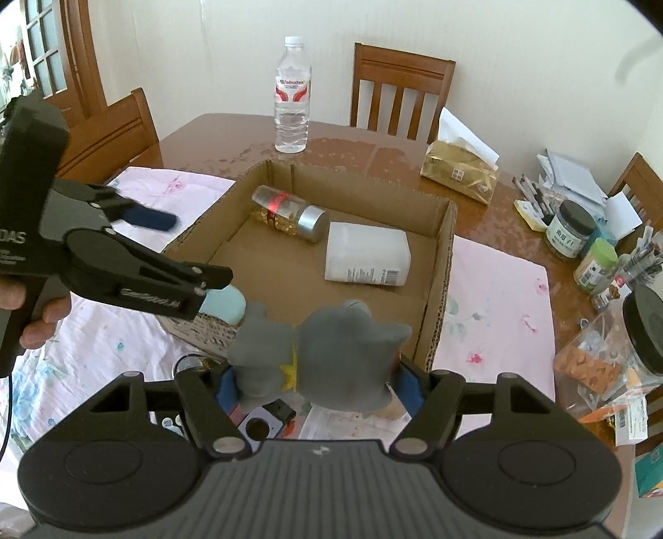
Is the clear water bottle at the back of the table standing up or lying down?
Standing upright
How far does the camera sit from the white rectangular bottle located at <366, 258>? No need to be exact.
12 inches
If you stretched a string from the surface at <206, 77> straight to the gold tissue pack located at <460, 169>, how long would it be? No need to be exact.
54 inches
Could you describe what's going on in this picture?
A gripper is holding a soft-looking grey object near a cardboard box on a dining table, with a second hand-held gripper reaching in from the left. Two containers lie inside the box, and jars, tissues, a water bottle and other odds and ends stand around the table. Wooden chairs and a pale wall are behind it.
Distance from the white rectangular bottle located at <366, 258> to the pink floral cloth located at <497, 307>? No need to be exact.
7 inches
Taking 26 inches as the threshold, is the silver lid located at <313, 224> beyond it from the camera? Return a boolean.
false
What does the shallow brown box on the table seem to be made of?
It seems to be made of corrugated cardboard.
